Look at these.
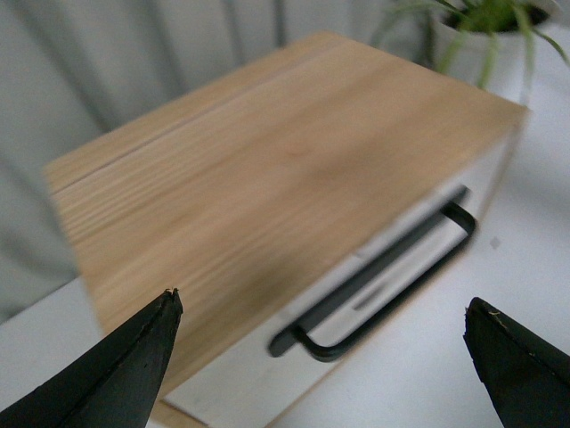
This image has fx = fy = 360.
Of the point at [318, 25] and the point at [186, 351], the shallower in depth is the point at [186, 351].
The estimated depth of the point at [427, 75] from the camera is 334 millimetres.
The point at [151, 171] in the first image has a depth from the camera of 301 millimetres.
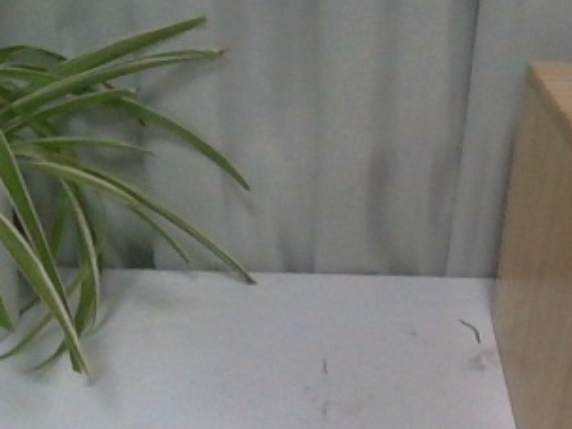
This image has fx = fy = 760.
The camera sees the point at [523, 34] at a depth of 537 millimetres.
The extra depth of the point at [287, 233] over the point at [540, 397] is 245 millimetres.
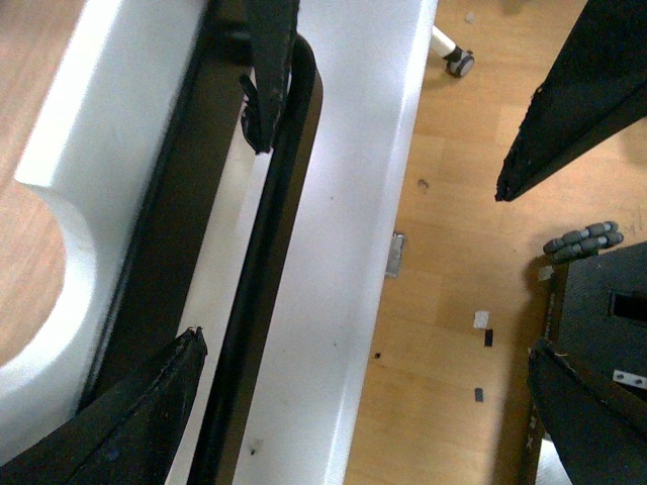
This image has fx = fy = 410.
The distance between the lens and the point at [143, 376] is 79 millimetres.
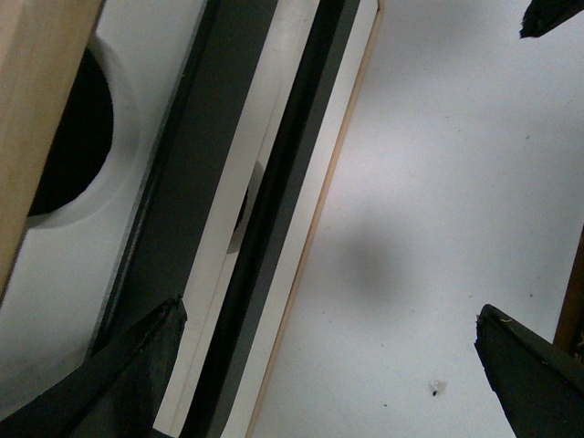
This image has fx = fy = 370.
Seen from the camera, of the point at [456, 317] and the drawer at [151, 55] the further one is the point at [456, 317].
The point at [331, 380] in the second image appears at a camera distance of 532 millimetres.
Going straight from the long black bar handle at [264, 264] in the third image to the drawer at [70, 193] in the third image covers 43 millimetres.
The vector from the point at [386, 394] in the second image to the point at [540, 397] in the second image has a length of 129 millimetres.
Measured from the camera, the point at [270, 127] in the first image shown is 317 millimetres away.
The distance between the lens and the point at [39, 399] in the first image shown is 62 millimetres.
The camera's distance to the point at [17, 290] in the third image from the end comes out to 575 millimetres.
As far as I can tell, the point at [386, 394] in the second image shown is 517 millimetres from the camera.
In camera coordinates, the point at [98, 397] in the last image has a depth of 66 millimetres.
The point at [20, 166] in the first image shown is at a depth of 348 millimetres.
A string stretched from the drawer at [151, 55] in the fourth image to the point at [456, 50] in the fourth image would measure 233 millimetres.
